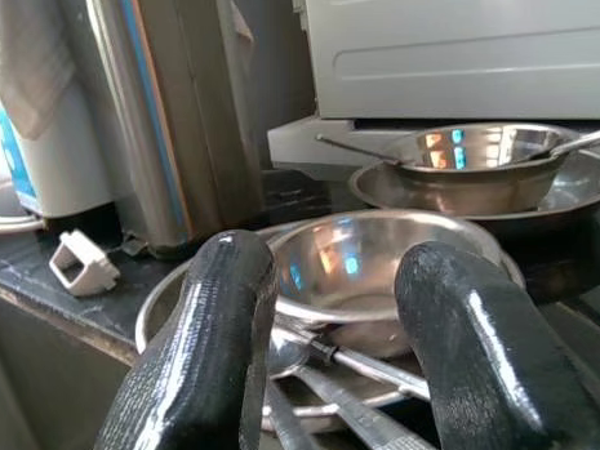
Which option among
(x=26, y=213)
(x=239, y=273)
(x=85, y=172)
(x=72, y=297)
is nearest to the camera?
(x=239, y=273)

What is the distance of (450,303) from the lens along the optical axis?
79 mm

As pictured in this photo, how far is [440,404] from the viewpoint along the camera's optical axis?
8.6 centimetres

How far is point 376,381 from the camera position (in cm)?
20.7

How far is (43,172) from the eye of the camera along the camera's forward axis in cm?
45.1

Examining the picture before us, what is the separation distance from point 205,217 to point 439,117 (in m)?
0.30

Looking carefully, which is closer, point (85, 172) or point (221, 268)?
point (221, 268)

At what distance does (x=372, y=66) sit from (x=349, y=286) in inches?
14.86

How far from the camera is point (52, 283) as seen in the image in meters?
0.40

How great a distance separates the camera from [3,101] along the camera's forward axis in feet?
1.35

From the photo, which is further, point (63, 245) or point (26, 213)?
point (26, 213)

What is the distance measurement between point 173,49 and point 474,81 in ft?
1.01

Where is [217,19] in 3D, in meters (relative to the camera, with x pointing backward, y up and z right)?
(-0.402, 0.158, -0.064)

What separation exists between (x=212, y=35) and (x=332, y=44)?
0.840 feet

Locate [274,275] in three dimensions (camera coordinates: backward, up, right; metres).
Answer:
(-0.098, -0.010, -0.005)

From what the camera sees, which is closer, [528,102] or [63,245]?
[63,245]

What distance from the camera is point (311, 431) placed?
199mm

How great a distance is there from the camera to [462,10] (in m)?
0.51

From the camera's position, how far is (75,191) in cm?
46.7

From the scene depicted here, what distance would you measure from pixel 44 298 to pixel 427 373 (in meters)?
0.36

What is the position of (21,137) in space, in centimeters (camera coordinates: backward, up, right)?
(-42.7, 7.2, -23.0)

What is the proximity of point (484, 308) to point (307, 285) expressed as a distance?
0.22 meters

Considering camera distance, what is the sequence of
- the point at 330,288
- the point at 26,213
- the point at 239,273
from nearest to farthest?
the point at 239,273 → the point at 330,288 → the point at 26,213
